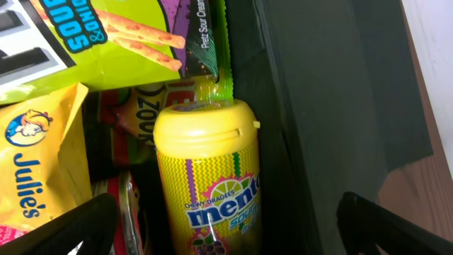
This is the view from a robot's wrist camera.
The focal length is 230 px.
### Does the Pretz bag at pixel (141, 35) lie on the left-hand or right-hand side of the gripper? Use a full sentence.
In this image, the Pretz bag at pixel (141, 35) sits on the gripper's left.

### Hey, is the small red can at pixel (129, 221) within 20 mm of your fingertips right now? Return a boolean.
False

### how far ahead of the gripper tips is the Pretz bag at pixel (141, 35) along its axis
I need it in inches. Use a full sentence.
The Pretz bag at pixel (141, 35) lies ahead of the gripper tips, along the gripper axis, by 1.3 in.

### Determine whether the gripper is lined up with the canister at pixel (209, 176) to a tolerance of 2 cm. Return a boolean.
True

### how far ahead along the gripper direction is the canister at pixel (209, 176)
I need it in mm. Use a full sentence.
The along-axis distance from the fingertips to the canister at pixel (209, 176) works out to 18 mm.

